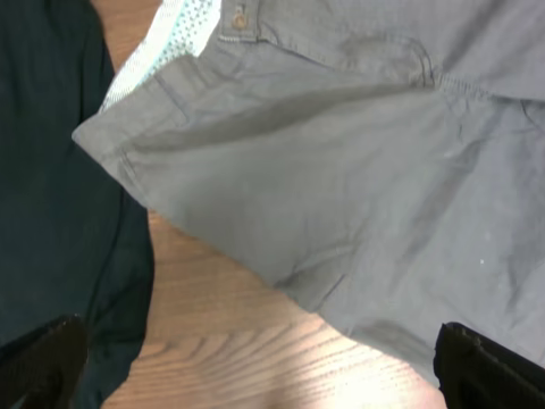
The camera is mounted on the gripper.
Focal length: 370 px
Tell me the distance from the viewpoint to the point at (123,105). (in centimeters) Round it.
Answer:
around 34 centimeters
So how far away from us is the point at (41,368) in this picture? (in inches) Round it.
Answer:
around 3 inches
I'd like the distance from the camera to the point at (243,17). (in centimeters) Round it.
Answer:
around 36 centimeters
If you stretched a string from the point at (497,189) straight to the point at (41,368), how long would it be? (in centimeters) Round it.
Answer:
around 40 centimeters
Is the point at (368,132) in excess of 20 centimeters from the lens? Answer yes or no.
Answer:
yes
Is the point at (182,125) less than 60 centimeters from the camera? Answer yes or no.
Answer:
yes
